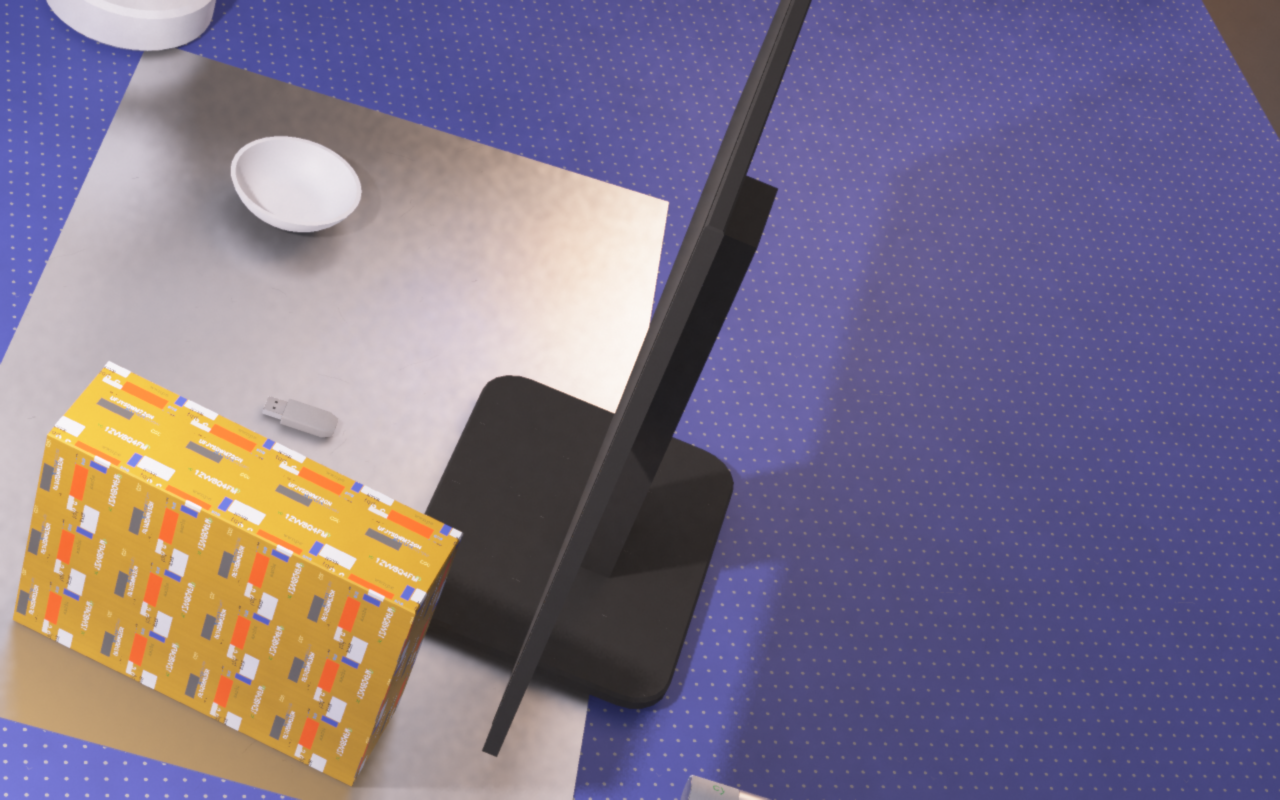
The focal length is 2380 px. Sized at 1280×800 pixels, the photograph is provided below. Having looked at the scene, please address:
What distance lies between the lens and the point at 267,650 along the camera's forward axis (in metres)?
1.219

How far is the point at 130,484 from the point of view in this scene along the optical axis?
1.177 m

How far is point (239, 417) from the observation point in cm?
142.5

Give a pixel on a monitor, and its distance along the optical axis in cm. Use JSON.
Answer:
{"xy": [556, 446], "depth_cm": 147.4}

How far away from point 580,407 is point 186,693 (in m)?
0.350

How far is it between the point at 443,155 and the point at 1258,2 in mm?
2526

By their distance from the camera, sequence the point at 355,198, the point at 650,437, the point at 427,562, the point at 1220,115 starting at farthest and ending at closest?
the point at 1220,115, the point at 355,198, the point at 650,437, the point at 427,562

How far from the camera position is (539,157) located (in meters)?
1.686

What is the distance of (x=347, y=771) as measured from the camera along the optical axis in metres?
1.257

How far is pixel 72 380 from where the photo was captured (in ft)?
4.613

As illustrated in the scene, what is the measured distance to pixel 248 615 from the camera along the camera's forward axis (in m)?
1.207

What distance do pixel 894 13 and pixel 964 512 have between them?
557 millimetres

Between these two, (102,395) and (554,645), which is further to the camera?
(554,645)

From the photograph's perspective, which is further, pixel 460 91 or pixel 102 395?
pixel 460 91

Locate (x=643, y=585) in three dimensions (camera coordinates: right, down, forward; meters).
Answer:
(0.002, 0.110, 1.415)

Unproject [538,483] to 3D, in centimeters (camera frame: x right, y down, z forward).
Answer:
(-6.2, 5.1, 144.7)

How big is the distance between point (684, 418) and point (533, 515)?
0.520 feet

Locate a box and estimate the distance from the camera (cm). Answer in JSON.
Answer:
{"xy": [229, 571], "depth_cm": 119.2}

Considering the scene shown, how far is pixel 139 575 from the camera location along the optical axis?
3.991 ft
